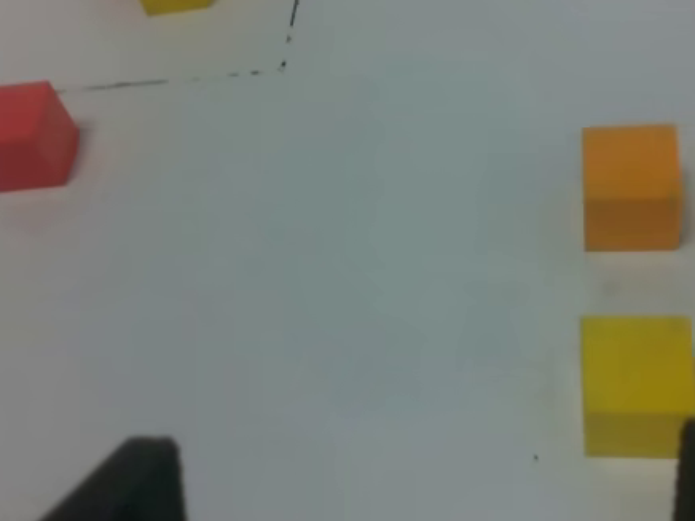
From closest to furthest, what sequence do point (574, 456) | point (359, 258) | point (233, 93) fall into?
point (574, 456)
point (359, 258)
point (233, 93)

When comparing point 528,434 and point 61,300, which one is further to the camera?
point 61,300

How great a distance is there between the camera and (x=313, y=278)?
0.455m

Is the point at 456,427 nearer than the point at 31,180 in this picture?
Yes

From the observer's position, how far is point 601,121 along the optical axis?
1.587 feet

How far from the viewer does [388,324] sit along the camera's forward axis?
1.418ft

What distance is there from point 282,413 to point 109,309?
0.107 m

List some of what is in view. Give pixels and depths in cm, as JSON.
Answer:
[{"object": "yellow block", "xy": [638, 383], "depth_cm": 35.0}, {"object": "orange block", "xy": [632, 187], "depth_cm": 40.2}]

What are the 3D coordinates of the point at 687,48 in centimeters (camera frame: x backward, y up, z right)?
(-50.4, 11.2, 17.9)

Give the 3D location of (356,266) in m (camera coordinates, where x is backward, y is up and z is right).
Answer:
(-0.455, -0.003, 0.004)

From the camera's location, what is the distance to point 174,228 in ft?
1.608

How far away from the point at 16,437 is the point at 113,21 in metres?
0.283

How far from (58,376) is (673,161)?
286 millimetres

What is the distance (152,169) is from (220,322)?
0.370 feet

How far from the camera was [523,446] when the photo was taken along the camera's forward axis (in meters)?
0.385

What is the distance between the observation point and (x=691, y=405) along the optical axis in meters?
0.342

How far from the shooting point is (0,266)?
494mm

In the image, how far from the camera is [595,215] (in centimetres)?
41.3
